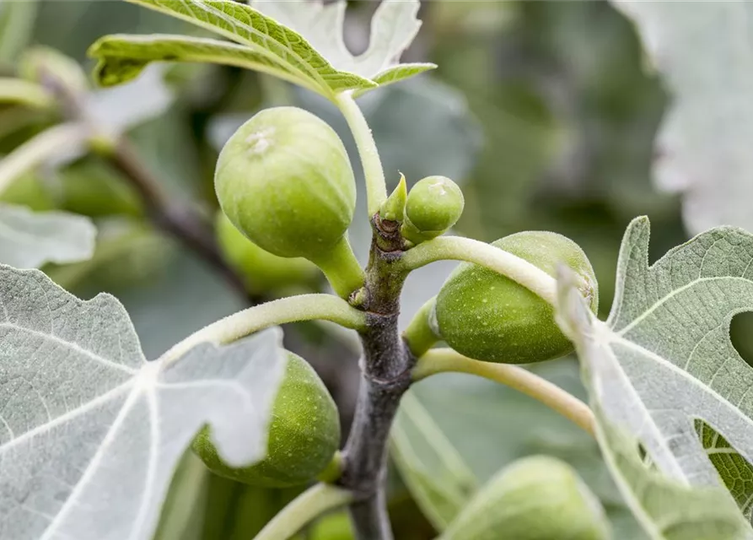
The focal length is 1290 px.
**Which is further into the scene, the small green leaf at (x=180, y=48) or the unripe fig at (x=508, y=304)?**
The small green leaf, it's more distant.

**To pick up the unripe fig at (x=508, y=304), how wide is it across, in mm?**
Around 30 mm, I'd say.

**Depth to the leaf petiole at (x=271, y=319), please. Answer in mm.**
It's about 303 mm away.

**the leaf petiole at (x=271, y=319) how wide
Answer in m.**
Probably around 0.006 m.

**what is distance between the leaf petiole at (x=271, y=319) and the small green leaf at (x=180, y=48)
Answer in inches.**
Roughly 3.9 in in a straight line.

